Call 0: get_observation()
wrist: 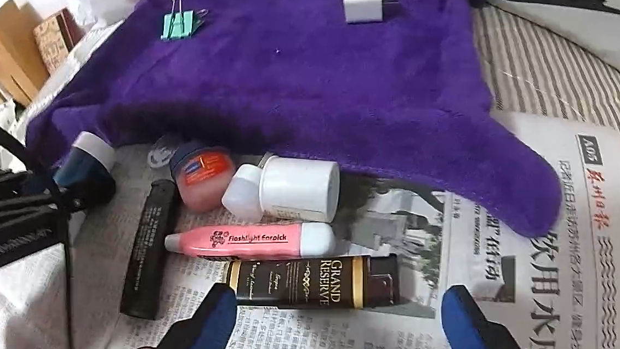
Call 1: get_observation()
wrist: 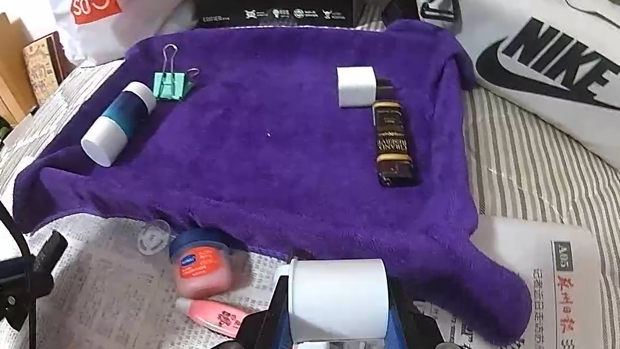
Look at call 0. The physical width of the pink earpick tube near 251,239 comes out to 1.6 cm.
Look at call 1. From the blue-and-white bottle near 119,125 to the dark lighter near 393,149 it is 22.1 cm.
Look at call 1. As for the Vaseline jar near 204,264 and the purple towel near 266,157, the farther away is the purple towel.
